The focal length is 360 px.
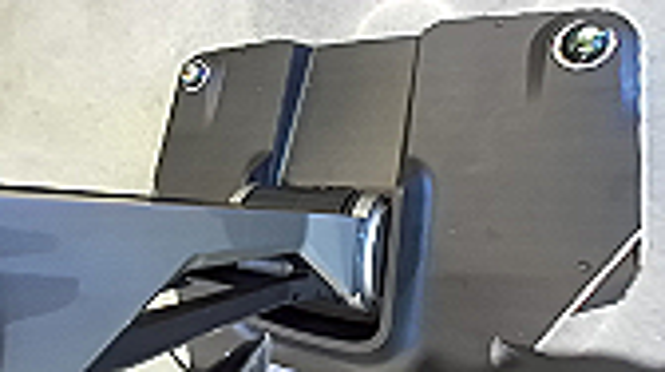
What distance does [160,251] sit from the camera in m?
0.161

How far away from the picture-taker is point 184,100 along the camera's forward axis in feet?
1.959

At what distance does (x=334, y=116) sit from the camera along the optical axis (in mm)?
521

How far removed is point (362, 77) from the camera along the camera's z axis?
1.724 ft

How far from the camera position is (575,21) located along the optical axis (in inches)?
14.81

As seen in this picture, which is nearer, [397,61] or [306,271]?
[306,271]

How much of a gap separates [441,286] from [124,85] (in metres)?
1.055

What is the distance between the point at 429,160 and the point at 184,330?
310mm

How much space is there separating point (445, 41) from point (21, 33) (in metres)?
1.472

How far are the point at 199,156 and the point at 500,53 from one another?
443 mm

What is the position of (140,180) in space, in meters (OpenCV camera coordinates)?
(-0.536, -0.019, 1.000)

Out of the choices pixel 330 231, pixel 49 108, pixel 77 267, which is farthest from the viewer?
pixel 49 108

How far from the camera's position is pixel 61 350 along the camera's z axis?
13.1 cm

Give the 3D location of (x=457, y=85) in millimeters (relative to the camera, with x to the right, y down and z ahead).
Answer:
(147, -120, 418)

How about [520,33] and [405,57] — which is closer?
[520,33]

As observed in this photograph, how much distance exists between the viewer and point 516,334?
343 millimetres

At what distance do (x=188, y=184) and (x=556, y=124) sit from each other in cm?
50.3

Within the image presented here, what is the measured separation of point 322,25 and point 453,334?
26.46 inches

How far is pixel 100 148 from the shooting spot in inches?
41.14

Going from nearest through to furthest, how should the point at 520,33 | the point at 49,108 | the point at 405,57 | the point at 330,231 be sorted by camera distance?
the point at 330,231
the point at 520,33
the point at 405,57
the point at 49,108

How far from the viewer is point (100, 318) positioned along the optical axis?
14.1cm

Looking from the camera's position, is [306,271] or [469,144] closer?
[306,271]

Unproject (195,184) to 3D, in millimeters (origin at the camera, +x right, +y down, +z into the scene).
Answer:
(-211, -4, 556)
